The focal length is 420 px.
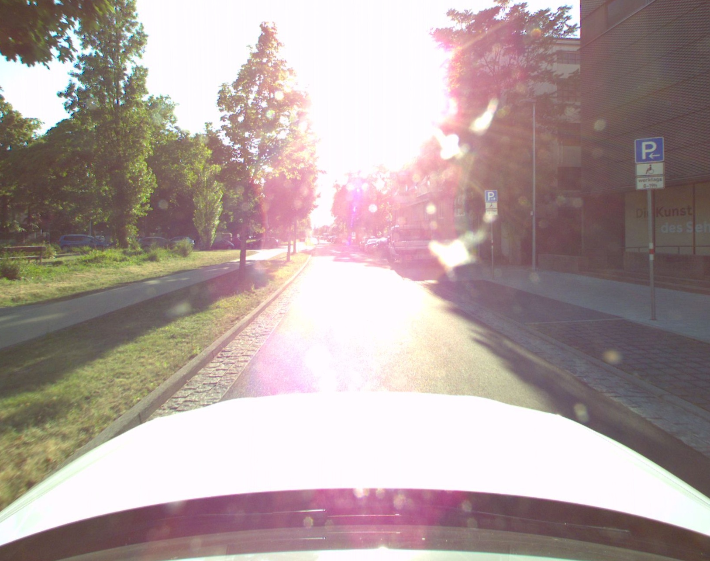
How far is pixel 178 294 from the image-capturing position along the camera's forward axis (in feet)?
33.5

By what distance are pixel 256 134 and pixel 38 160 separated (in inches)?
1986

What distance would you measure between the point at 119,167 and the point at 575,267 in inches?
1152

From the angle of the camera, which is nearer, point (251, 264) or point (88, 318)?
point (88, 318)

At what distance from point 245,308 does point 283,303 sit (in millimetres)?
1333

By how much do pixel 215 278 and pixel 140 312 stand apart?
237 inches

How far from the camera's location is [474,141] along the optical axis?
71.5 feet

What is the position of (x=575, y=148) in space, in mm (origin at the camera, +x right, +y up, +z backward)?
(14158, 8450, -26701)

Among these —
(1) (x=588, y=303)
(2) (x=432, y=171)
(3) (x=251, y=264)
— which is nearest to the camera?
(1) (x=588, y=303)

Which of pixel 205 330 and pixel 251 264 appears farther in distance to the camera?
pixel 251 264

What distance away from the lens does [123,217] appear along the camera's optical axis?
103 feet

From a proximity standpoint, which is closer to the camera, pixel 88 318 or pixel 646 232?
pixel 88 318

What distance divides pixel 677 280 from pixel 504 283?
4.46 metres

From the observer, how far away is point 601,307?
8935 mm

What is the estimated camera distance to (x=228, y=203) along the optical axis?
212ft

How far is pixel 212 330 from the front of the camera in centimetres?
655

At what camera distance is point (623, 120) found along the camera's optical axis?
1715 centimetres

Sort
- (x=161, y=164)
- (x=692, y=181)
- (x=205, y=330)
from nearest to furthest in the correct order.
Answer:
(x=205, y=330), (x=692, y=181), (x=161, y=164)

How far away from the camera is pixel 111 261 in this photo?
17164 millimetres

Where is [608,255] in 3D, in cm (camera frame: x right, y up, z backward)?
(1043, 108, -1764)

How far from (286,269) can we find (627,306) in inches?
540

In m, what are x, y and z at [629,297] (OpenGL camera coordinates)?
(6.43, -0.35, -10.18)

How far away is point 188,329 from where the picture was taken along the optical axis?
258 inches
